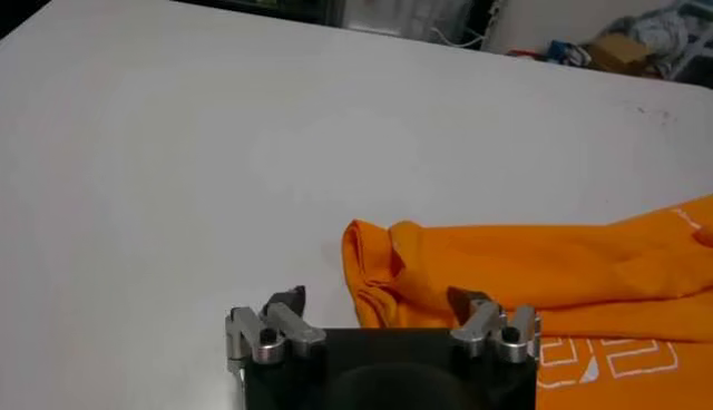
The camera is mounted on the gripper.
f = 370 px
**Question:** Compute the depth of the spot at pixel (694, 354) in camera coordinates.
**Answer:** 25.4 cm

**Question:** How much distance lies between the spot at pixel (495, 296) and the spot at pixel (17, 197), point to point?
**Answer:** 32.3 cm

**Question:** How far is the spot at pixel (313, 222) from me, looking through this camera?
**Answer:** 27.6 cm

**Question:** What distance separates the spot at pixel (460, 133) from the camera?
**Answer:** 42.0 cm

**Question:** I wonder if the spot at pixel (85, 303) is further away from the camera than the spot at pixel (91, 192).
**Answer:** no

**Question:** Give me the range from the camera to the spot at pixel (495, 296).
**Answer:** 24.7 cm

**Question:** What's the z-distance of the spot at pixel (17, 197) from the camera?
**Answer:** 23.7 cm

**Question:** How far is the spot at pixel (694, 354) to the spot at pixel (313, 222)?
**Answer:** 28.5 cm

